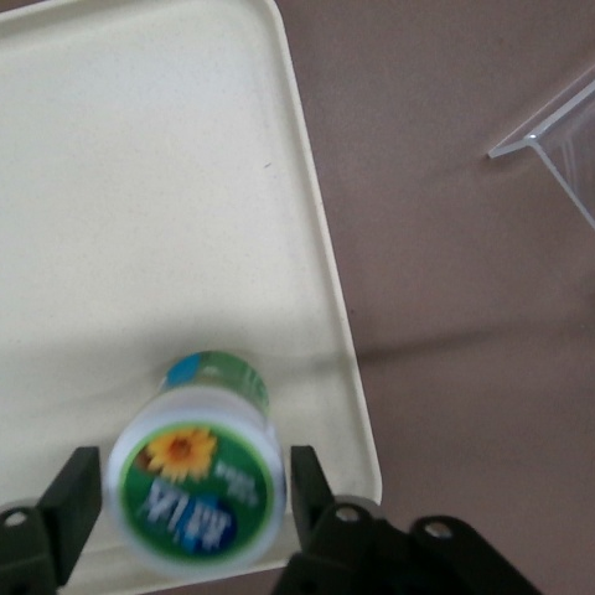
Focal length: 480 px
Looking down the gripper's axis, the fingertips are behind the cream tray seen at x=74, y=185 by 0.08 m.
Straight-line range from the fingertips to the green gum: 0.02 m.
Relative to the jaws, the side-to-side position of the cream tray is 0.06 m to the left.
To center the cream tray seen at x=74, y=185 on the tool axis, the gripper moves 0.06 m to the left and 0.10 m up.
